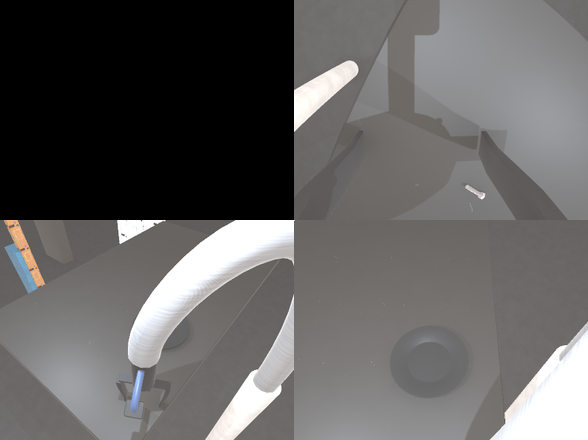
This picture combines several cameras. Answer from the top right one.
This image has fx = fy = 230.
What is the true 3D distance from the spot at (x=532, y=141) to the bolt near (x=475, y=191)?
Measured point to point, the spot at (x=532, y=141) and the bolt near (x=475, y=191) are 2.7 inches apart.

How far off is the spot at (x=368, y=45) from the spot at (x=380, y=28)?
The real-world distance between the spot at (x=380, y=28) and the spot at (x=368, y=45) is approximately 4.0 inches.

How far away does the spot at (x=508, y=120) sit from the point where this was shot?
From the viewpoint of this photo, the spot at (x=508, y=120) is 7.1 inches away.

